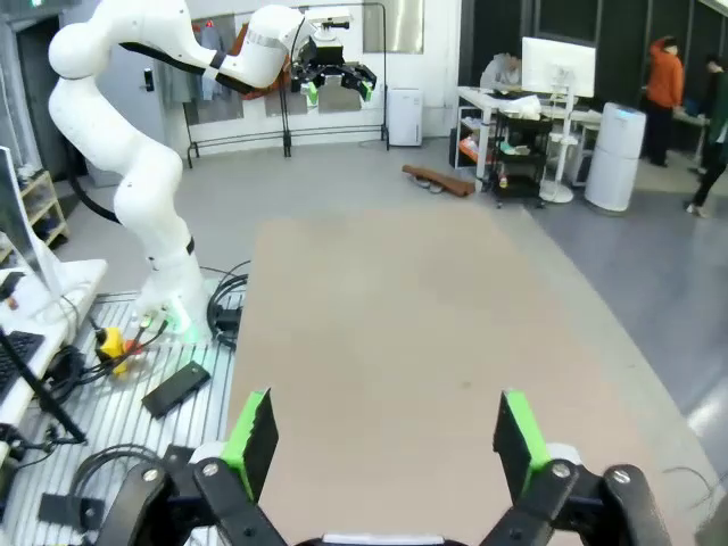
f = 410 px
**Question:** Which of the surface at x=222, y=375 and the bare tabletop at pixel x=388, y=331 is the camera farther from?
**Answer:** The surface at x=222, y=375 is farther.

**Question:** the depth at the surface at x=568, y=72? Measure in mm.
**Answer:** 2623mm from the camera.

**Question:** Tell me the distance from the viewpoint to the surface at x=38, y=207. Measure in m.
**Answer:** Around 2.471m.

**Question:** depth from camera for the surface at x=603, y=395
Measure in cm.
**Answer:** It's about 56.0cm away.

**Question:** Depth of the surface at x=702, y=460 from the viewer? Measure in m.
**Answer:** Depth: 1.235m.

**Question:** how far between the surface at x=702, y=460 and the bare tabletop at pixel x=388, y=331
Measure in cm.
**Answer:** About 167.4cm.

